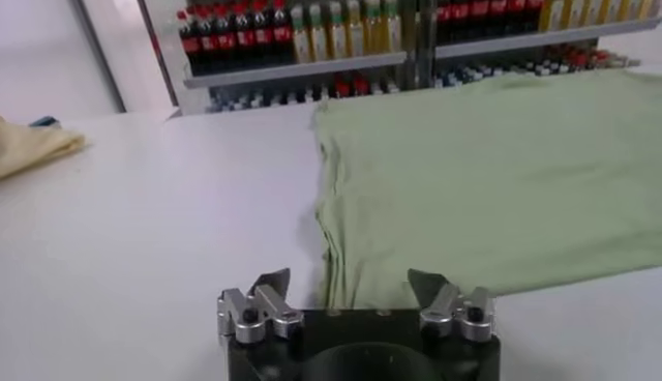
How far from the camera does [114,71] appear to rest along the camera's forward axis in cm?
199.0

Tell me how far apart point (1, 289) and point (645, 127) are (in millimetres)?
677

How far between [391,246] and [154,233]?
0.225m

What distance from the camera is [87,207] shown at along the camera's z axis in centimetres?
38.5

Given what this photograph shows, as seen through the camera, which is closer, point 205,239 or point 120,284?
point 120,284

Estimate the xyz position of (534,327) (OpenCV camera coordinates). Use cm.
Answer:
(12.2, 7.9, 20.3)

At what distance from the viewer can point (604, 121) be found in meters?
0.429

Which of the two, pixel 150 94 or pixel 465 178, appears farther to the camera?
pixel 150 94

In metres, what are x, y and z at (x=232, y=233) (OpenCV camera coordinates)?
(-0.091, 0.034, 0.314)

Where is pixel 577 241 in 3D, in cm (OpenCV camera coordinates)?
(18.8, 3.5, 25.8)

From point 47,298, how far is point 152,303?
0.095 meters

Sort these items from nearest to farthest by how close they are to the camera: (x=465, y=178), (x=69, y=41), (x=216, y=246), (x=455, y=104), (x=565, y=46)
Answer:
(x=216, y=246), (x=465, y=178), (x=455, y=104), (x=565, y=46), (x=69, y=41)

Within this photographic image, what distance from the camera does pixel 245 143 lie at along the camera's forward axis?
1.631ft

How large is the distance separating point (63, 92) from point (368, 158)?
2276 millimetres

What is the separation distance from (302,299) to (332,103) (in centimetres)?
42.3

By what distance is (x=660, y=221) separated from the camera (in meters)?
0.267

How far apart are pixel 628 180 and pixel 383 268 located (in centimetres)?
25.8

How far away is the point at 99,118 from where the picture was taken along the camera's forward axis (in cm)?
69.5

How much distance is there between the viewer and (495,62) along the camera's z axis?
1569mm

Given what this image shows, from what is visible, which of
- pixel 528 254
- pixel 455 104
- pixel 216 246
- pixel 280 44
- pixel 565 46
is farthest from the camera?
pixel 565 46

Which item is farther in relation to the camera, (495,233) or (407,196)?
(407,196)

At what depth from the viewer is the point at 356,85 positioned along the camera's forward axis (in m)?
1.458

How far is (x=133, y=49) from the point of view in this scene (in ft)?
6.391
